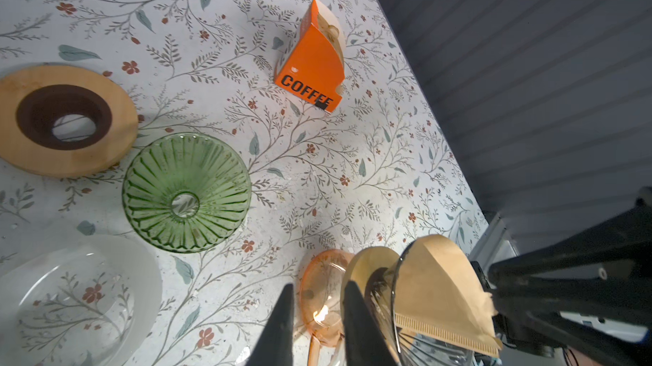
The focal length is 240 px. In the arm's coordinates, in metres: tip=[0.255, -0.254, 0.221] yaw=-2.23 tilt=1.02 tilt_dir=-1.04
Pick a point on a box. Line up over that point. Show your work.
Box: pixel (310, 74)
Spot straight below the gripper: (214, 289)
Gap right in the picture ≈ 0.078 m
Gap up in the picture ≈ 0.268 m
Picture right, in the arm's axes = (cos(yaw), sin(yaw)) = (cos(-2.23), sin(-2.23)) = (-0.612, -0.790)
Picture up, in the arm's axes = (-sin(yaw), cos(yaw)) = (0.790, -0.612)
Move = gap right × picture right + gap up × picture up = 0.078 × (-0.612, -0.790) + 0.268 × (0.790, -0.612) = (0.164, -0.226) m
Goal = tip + move = (0.255, -0.254) + (0.164, -0.226) = (0.419, -0.480) m
Distance to move = √(0.164² + (-0.226)²) = 0.279 m
Lined up already (within 0.02 m)? 0.279 ≥ 0.02, so no
